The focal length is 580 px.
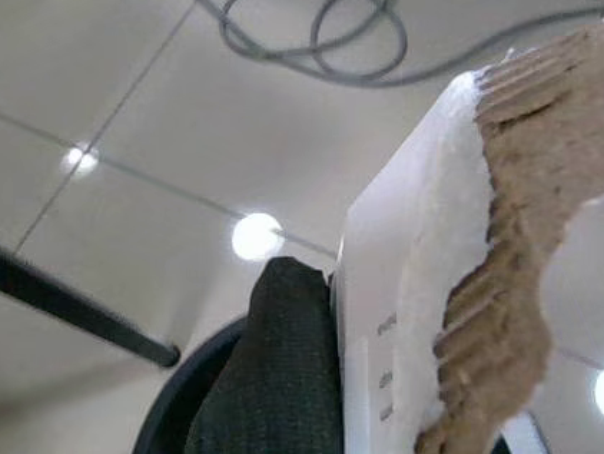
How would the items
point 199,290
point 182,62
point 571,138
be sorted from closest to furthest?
point 571,138, point 199,290, point 182,62

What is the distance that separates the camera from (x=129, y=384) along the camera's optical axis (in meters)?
0.623

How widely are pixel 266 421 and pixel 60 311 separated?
41.7cm

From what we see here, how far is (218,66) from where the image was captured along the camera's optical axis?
0.806 meters

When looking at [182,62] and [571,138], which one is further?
[182,62]

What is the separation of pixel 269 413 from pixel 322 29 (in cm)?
79.9

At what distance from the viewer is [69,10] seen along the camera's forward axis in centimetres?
89.4

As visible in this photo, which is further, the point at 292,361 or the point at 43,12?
the point at 43,12

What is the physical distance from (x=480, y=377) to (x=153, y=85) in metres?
0.809

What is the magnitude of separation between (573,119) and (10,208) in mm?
811

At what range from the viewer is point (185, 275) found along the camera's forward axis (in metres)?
0.676

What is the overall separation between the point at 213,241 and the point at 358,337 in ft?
2.080

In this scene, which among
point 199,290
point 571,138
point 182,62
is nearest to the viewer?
point 571,138

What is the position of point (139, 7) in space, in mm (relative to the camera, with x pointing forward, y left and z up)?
(875, 247, 332)

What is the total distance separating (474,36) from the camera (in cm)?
76.1

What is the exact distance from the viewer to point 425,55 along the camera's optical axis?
0.760 meters

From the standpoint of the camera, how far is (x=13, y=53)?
0.873 m

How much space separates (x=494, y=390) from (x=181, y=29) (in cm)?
86.1

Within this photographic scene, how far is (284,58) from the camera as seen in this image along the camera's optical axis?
0.794 meters

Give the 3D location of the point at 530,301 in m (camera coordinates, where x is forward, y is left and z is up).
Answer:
(0.063, -0.025, -0.008)

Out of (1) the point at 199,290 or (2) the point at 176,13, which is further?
(2) the point at 176,13

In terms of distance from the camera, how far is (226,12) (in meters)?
0.845

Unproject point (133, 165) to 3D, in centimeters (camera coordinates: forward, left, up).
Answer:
(75.9, 22.2, 8.1)
